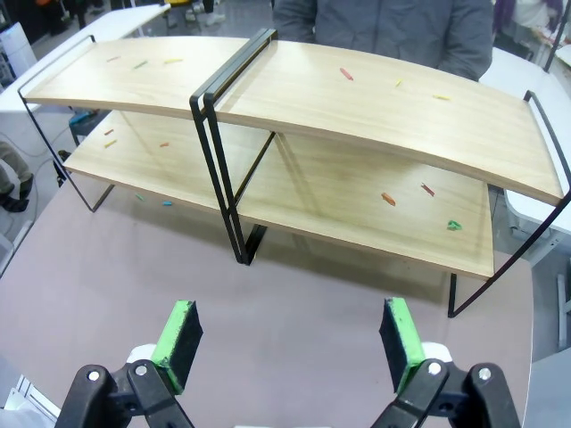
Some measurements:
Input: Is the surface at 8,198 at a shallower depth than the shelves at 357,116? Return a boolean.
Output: False
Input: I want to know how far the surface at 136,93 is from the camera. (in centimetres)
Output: Around 36.3 cm.
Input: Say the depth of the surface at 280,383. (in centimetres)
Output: The depth is 47.6 cm.
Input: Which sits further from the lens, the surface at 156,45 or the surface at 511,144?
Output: Looks like the surface at 156,45.
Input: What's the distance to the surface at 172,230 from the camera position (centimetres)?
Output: I'd estimate 65.0 cm.
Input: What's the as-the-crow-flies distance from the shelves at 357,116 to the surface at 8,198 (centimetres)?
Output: Looks like 242.5 cm.
